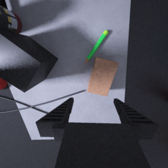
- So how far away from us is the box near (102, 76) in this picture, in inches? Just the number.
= 8.3
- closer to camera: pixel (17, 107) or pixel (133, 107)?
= pixel (17, 107)
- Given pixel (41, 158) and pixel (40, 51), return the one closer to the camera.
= pixel (40, 51)
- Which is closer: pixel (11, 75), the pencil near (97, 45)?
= pixel (11, 75)
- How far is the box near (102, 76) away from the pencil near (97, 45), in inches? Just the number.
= 3.1
